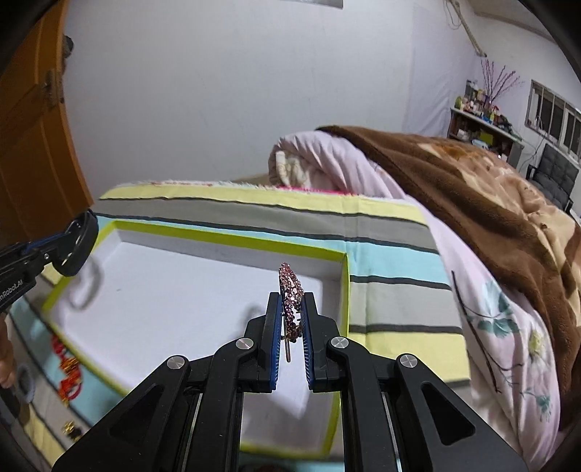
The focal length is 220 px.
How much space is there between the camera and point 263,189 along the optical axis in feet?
1.029

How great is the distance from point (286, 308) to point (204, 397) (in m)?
0.076

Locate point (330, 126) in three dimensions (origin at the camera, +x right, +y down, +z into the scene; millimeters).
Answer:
(117, -329, 557)

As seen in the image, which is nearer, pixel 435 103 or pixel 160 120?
pixel 160 120

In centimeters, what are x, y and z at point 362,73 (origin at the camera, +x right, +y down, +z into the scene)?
(45.5, -105.0, 102.8)

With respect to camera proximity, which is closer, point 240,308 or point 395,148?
point 240,308

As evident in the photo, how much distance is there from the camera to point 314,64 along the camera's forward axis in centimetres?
93.0

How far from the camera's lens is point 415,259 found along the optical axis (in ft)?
0.695

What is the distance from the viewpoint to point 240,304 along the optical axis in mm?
177

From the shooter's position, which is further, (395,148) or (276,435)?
(395,148)

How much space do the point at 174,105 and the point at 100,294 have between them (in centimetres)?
107.5

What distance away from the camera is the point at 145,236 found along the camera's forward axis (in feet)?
0.715

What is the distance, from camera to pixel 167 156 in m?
1.013

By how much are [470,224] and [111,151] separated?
4.905 ft

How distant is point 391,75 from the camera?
1069 mm

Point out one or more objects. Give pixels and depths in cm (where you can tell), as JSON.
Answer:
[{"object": "pink rhinestone hair clip", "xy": [291, 294], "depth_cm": 12.7}, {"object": "brown blanket", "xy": [490, 189]}]

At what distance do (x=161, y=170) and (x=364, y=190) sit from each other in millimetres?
1115

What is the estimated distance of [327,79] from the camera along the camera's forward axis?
1011 mm
